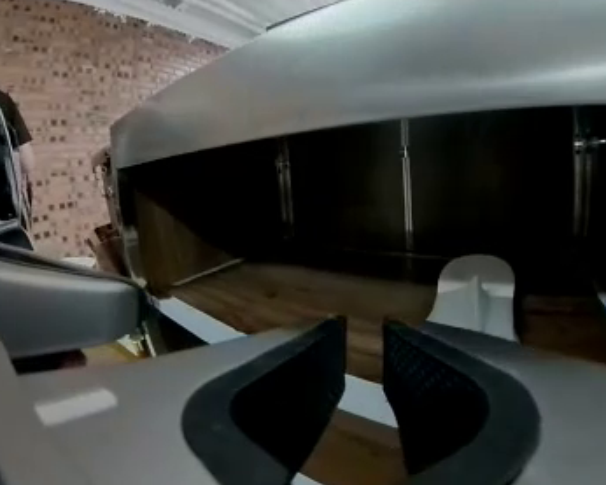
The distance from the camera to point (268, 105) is 16.5 centimetres.
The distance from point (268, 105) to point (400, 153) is 43.9 centimetres.
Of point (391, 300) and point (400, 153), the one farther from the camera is point (400, 153).
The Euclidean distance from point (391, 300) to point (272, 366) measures 35.0 centimetres.
